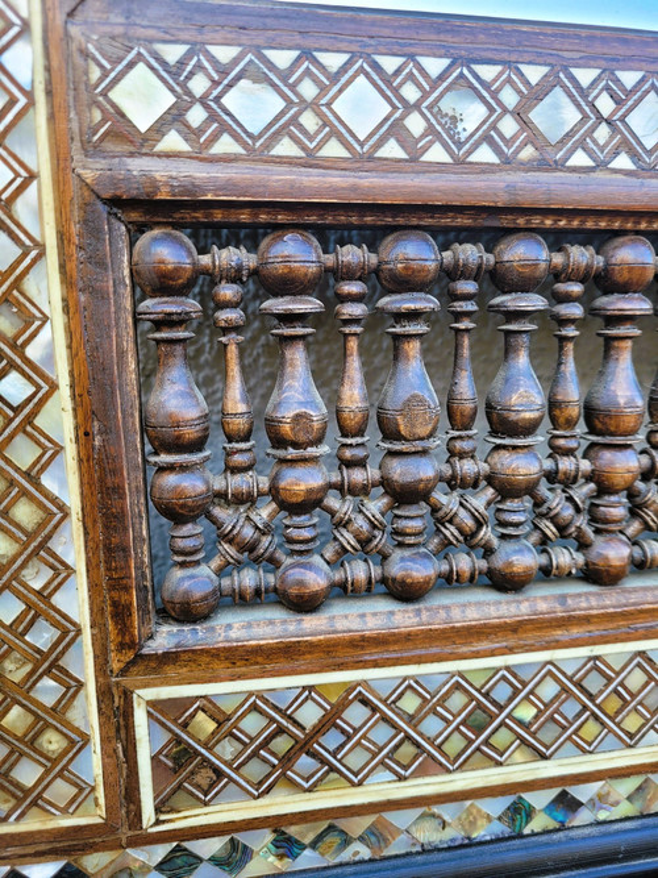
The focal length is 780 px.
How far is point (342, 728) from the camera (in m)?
0.20
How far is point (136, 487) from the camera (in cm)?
18.2
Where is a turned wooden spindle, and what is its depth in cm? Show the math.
Location: (175, 419)
Opposite edges: (165, 229), (191, 619)
Size in pixels = √((191 - 165)² + (619 - 229)²) = 391 px
Physical size ≈ 9.1 cm
Depth = focal length × physical size / size in pixels = 780 × 9.1 / 391 = 18.2 cm
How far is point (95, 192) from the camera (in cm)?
16.9
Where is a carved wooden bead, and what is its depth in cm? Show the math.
Location: (165, 263)
Opposite edges: (148, 232), (183, 295)
Size in pixels = √((183 - 148)² + (295 - 232)²) = 72 px
Physical size ≈ 1.6 cm
Depth = focal length × physical size / size in pixels = 780 × 1.6 / 72 = 17.3 cm
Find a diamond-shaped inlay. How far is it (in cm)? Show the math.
Location: (142, 96)
Opposite edges: (130, 70), (153, 123)
Size in pixels = √((153 - 130)² + (123 - 70)²) = 58 px
Physical size ≈ 1.2 cm
Depth = focal length × physical size / size in pixels = 780 × 1.2 / 58 = 16.1 cm
